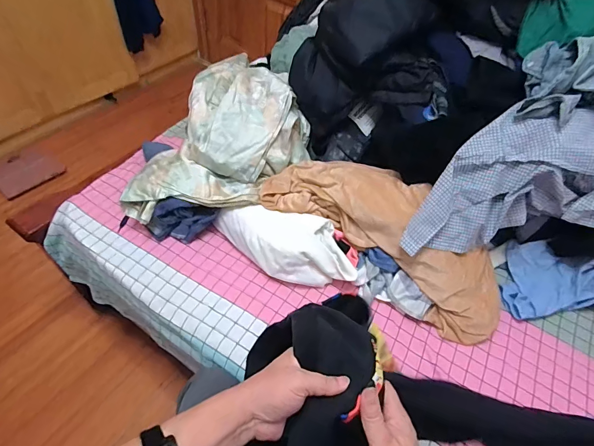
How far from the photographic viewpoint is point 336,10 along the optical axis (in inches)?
32.51

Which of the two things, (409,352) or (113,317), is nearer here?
(409,352)

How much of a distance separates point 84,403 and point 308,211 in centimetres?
92.0

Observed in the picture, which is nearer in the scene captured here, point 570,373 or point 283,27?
point 570,373

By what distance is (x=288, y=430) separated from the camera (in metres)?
0.393

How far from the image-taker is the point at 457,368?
2.348 feet

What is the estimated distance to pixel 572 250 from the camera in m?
0.820

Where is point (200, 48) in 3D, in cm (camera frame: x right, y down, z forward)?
(-63.8, -114.8, 237.7)

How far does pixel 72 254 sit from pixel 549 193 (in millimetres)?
1097

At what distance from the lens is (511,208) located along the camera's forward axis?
74.7 centimetres

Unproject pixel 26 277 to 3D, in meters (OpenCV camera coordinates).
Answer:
(-1.004, 0.200, 1.340)

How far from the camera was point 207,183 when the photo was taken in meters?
0.820

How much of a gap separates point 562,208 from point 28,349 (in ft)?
5.075

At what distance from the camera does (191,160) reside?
86.6 centimetres

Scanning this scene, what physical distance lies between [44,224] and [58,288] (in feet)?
1.748

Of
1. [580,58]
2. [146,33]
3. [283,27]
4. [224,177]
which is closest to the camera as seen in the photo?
[580,58]

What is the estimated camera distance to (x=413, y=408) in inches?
25.35

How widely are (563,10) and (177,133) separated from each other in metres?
1.009

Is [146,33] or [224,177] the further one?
[146,33]

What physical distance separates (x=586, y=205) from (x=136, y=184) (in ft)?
3.108

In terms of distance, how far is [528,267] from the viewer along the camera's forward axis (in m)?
0.865

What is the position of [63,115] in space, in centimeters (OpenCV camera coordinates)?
(-124.4, -57.3, 192.5)

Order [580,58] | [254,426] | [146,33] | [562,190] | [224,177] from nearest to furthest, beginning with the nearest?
[254,426], [580,58], [562,190], [224,177], [146,33]
